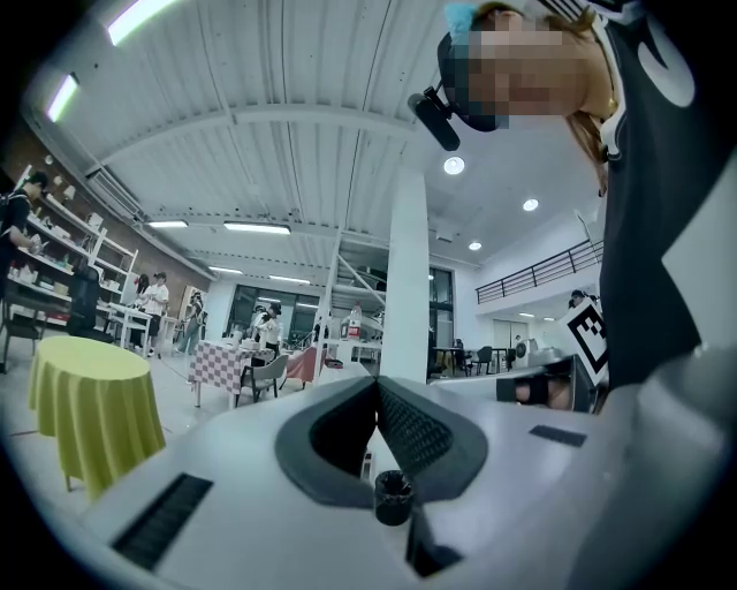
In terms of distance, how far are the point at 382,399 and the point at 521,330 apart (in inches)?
402.87

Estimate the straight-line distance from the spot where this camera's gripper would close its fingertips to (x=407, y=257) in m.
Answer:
1.205

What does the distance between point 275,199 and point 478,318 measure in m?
8.300

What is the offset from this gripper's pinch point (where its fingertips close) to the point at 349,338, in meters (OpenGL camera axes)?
(-0.187, -0.312, -1.224)

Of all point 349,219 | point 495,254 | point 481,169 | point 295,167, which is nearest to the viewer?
point 295,167

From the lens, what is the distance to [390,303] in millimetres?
1237

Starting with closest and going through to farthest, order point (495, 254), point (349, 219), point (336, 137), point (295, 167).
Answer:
point (336, 137)
point (295, 167)
point (349, 219)
point (495, 254)

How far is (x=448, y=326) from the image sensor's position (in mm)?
6824

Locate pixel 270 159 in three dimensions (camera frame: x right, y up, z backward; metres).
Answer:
(-1.254, 1.625, -1.646)

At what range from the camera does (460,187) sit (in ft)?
13.254

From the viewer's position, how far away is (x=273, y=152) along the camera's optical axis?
5.113 feet

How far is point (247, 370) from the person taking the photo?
4.951 ft

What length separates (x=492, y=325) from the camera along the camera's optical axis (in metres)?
7.059

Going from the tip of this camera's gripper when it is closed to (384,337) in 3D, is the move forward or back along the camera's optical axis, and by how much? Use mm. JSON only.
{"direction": "forward", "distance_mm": 1132}

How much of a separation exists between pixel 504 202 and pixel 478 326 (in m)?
5.177

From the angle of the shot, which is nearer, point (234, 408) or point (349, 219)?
point (234, 408)

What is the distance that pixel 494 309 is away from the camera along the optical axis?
21.367ft

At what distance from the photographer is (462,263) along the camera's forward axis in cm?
753.4

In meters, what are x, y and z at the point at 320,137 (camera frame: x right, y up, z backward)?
(-0.545, 1.632, -1.441)

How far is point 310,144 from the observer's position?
1512 mm

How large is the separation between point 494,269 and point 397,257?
7.529m

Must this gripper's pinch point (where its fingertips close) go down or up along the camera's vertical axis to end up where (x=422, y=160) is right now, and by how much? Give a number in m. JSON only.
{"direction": "up", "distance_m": 1.378}

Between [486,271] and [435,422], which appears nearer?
[435,422]

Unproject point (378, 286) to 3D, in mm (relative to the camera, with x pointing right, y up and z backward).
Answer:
(52, 48, -1492)

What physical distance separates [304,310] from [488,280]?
759.5 centimetres

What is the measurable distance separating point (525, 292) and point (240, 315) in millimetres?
9846

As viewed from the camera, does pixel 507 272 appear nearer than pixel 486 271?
Yes
